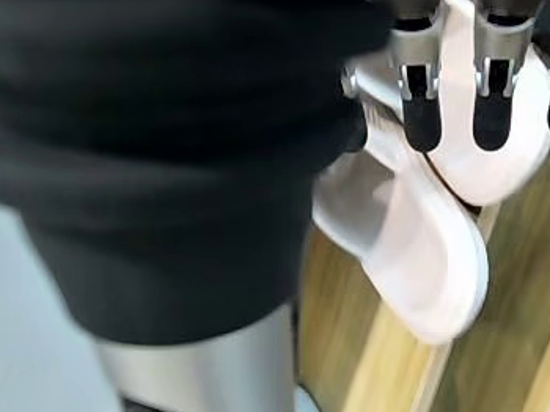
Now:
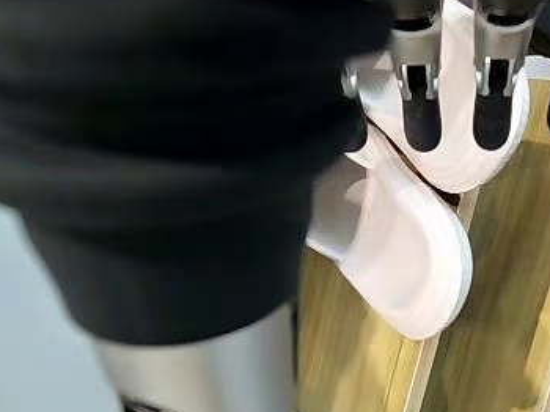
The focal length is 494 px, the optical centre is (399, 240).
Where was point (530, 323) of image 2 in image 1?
[544, 334]
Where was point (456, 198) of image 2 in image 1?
[477, 208]
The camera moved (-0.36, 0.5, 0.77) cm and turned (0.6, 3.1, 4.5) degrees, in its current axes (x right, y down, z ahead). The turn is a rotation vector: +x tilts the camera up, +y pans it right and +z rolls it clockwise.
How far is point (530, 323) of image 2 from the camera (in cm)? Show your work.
Same point in image 1: (544, 334)
Lens distortion: small
Corrected for the turn = (544, 334) rotated by (-0.6, -3.1, -4.5) degrees = (523, 327)
Parallax in x = 523 - 530 = -7 px, too small to triangulate
Depth by eye ≈ 45.5 cm
